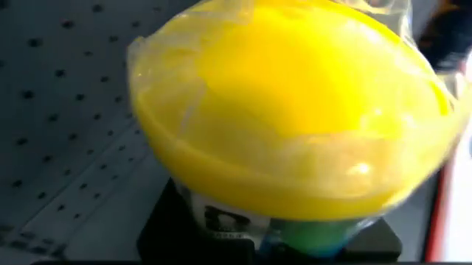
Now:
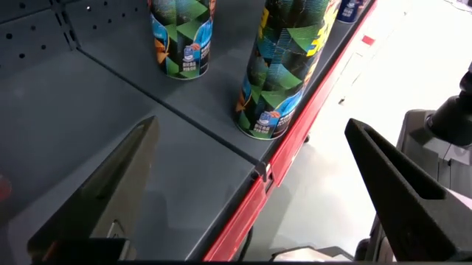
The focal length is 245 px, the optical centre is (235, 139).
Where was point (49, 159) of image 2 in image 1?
out of view
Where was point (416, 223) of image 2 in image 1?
on the gripper
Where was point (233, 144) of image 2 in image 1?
out of view
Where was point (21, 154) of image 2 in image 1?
out of view
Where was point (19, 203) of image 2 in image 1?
out of view
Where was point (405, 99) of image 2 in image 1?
out of view
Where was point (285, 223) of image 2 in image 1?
out of view
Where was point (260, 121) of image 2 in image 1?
out of view
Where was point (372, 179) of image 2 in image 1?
on the gripper
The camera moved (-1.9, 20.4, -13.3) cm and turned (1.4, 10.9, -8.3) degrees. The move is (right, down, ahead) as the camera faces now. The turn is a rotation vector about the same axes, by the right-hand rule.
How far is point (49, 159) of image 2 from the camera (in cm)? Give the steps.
Same point in image 1: out of view, so can't triangulate
Depth by eye ~ 22.4 cm
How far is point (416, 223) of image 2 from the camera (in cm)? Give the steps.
Same point in image 1: it moves with the camera, so can't triangulate
Depth by eye ~ 8.2 cm
